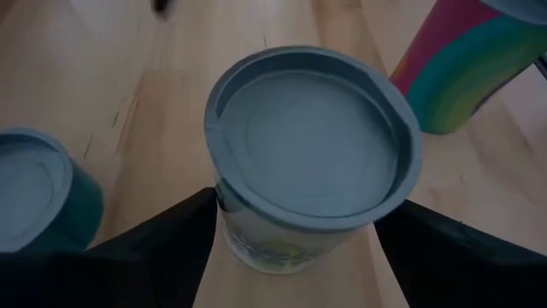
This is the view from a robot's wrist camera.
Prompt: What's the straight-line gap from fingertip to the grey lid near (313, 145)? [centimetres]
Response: 3.4 centimetres

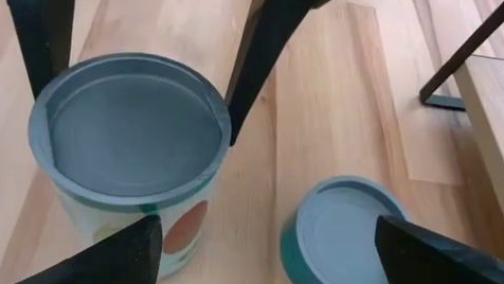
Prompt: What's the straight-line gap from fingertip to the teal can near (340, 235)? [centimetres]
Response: 7.9 centimetres

